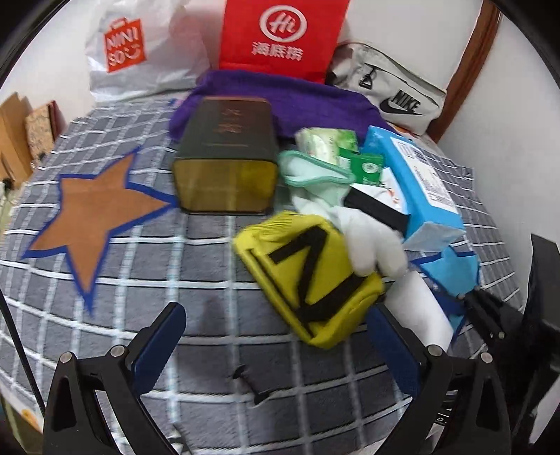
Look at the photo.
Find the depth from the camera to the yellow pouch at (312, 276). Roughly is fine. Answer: 6 inches
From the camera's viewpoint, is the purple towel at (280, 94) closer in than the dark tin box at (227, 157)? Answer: No
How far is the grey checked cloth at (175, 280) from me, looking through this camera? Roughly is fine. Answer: 5 inches
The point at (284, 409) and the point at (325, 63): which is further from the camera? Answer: The point at (325, 63)
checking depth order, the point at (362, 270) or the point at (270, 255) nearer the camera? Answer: The point at (362, 270)
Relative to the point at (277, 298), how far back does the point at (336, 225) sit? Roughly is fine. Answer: 1 inch
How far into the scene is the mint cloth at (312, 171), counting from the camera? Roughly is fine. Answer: 7 inches
